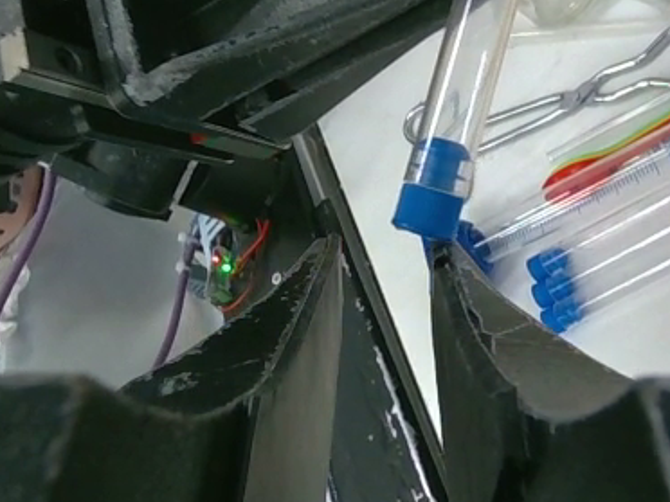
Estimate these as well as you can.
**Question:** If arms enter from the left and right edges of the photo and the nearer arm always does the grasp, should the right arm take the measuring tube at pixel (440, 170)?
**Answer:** Yes.

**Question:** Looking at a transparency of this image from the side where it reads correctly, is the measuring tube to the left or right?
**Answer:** Right.

